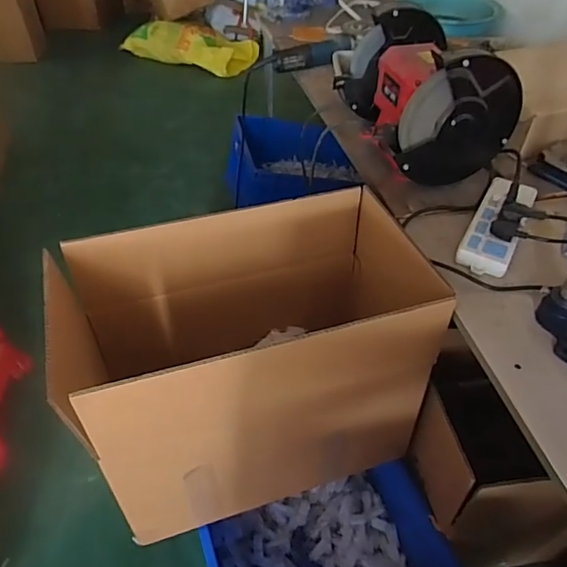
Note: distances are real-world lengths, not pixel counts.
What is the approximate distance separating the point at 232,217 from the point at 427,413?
0.505 meters

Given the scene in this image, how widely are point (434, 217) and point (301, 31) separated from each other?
104.1 centimetres

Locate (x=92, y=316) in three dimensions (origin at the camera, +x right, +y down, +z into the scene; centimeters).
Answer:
(-35.0, 6.1, 93.5)

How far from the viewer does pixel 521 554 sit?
3.713 feet

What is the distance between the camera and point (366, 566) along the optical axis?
1101mm

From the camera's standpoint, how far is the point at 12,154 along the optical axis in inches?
94.82

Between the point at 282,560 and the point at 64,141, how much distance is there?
2153 millimetres

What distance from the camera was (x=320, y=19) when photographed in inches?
69.83

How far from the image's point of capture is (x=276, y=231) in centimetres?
96.8

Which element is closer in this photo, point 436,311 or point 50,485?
point 436,311

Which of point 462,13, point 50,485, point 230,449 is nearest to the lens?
point 230,449

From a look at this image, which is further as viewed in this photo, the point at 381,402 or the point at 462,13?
the point at 462,13

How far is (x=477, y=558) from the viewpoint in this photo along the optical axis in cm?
120.5

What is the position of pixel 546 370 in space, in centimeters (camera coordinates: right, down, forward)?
(34.2, 11.3, 66.3)

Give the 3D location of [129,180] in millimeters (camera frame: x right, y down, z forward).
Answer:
(-761, -509, 2522)

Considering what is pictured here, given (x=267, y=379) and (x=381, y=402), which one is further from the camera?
(x=381, y=402)

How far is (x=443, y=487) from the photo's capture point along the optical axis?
3.078 ft

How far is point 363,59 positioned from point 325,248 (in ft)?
1.302

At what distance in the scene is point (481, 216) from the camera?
86.4 cm

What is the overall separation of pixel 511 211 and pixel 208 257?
52.7cm

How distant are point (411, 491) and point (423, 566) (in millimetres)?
159

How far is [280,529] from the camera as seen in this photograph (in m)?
1.125

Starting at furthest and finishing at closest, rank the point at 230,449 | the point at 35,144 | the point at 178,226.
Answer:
the point at 35,144 → the point at 178,226 → the point at 230,449
